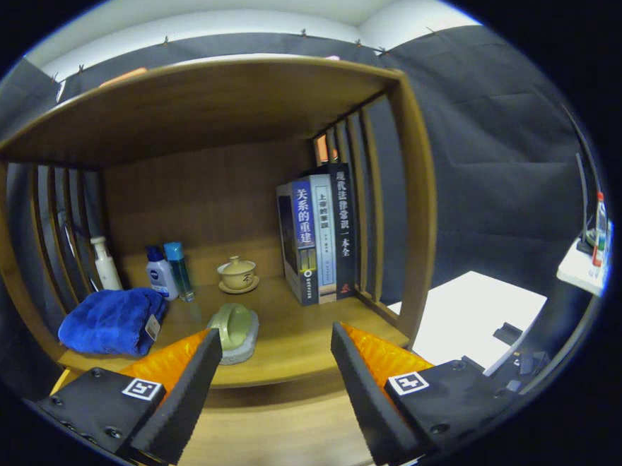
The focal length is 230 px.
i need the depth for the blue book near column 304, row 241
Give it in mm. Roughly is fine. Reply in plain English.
It's roughly 393 millimeters from the lens.

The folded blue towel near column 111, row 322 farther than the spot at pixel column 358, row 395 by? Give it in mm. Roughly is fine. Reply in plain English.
by 154 millimeters

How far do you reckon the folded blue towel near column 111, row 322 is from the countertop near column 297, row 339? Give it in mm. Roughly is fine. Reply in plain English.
Straight line: 297 millimeters.

